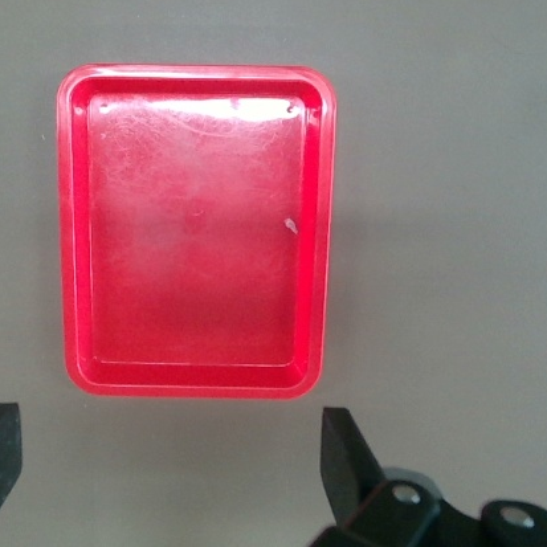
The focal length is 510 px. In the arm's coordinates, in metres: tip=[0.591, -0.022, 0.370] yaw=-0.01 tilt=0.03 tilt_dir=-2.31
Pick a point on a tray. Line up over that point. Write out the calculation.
Tray: at (196, 244)
Spot straight below the gripper: (203, 238)
Gap right in the picture: about -0.007 m
Gap up in the picture: about -0.005 m
Picture right, in the arm's axes = (cos(yaw), sin(yaw)) = (cos(-0.01), sin(-0.01)) = (1.000, -0.010)
Picture up, in the arm's axes = (-sin(yaw), cos(yaw)) = (0.010, 1.000)
Move = gap right * picture right + gap up * picture up = -0.007 * (1.000, -0.010) + (-0.005) * (0.010, 1.000) = (-0.007, -0.005) m
Target = tip + move = (0.591, -0.022) + (-0.007, -0.005) = (0.584, -0.027) m
Distance to move = sqrt((-0.007)^2 + (-0.005)^2) = 0.009 m
Lined up before the move (within 0.02 m)? 0.009 < 0.02, so yes
